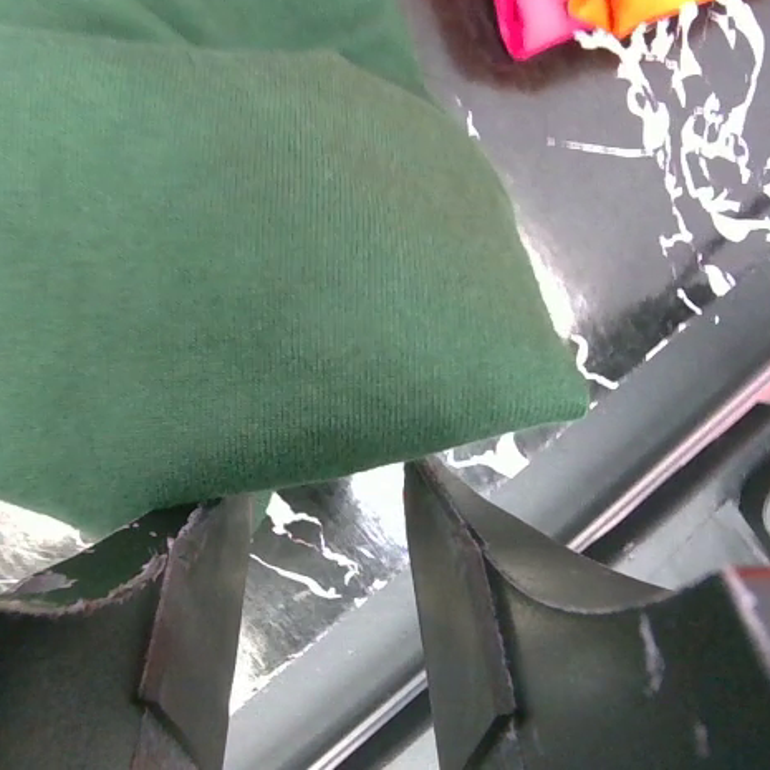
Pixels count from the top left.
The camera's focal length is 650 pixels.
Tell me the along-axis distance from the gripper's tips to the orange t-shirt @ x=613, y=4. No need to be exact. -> ~3 inches
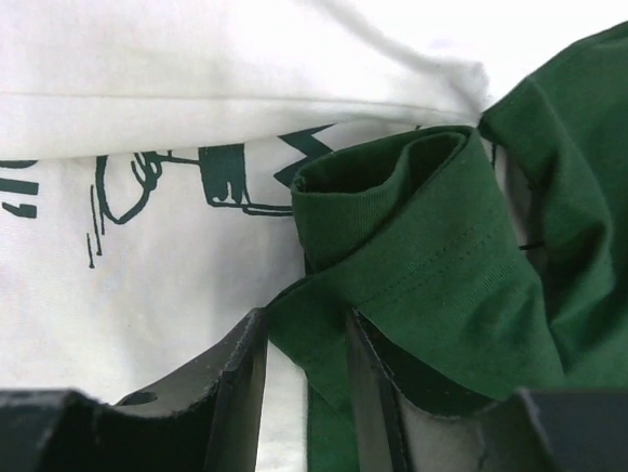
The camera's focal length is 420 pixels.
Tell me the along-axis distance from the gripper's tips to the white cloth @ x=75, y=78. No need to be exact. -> ~2 inches
